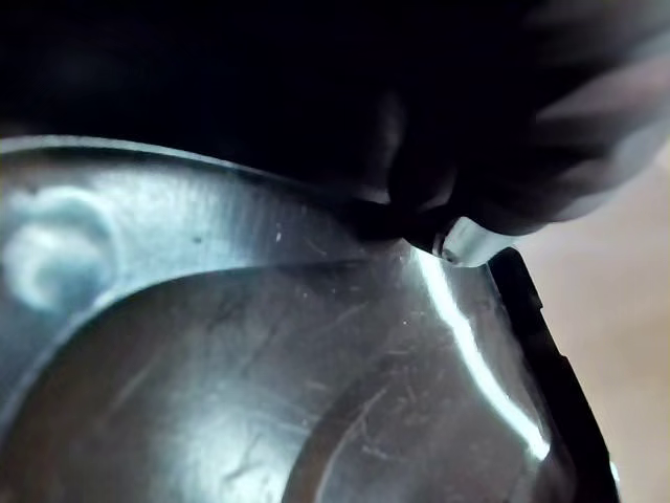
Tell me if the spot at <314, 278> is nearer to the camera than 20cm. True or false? true
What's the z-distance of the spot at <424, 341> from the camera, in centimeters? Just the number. 12.4
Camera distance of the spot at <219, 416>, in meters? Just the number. 0.087
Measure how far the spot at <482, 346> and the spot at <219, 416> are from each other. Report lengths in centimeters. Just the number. 10.3
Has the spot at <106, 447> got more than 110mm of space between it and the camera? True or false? false
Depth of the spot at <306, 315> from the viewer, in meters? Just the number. 0.106
